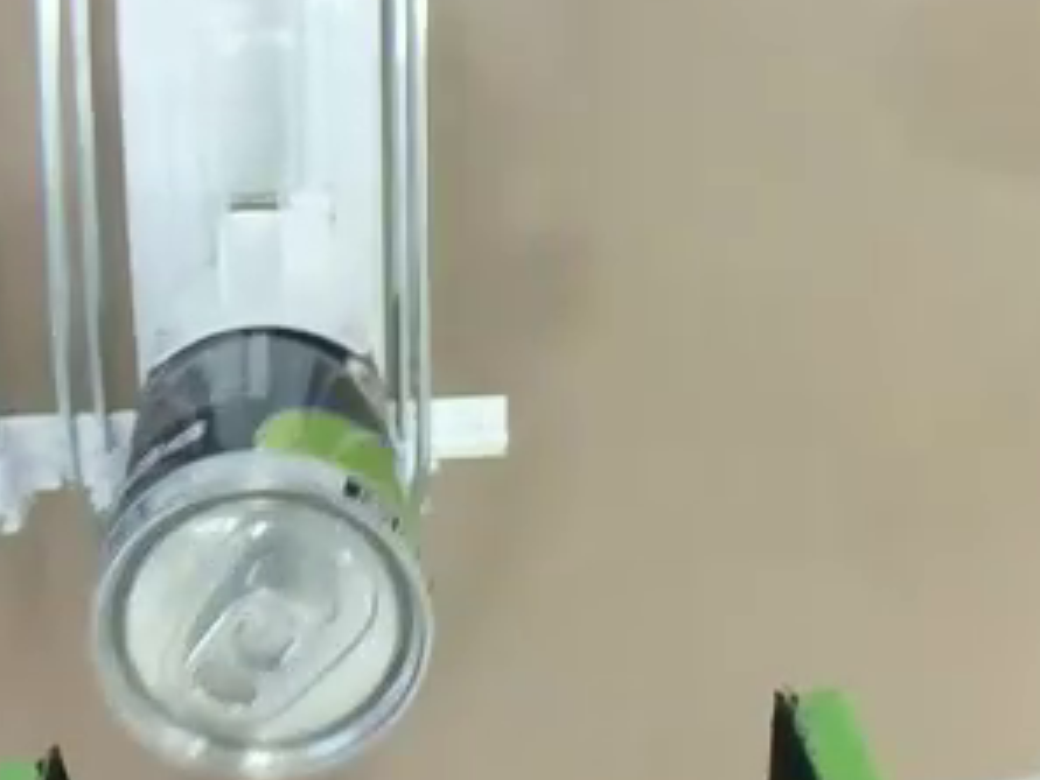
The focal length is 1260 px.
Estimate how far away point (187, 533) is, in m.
0.194
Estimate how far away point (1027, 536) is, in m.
0.380
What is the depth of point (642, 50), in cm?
32.0
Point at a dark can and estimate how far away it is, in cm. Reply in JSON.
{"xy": [260, 613], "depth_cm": 19.9}
